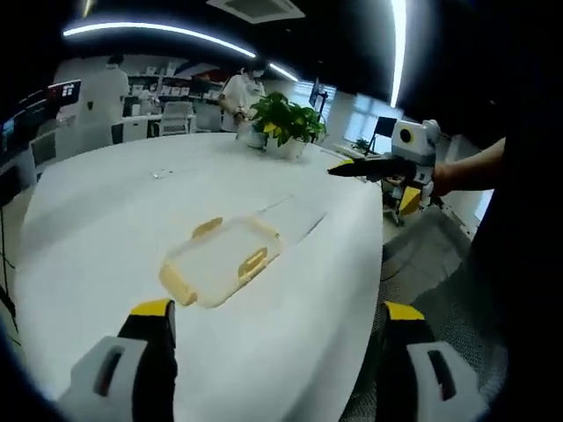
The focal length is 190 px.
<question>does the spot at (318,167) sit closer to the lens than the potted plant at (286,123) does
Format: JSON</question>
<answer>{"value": false}</answer>
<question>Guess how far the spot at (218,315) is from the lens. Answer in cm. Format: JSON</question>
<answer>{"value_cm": 18.6}</answer>
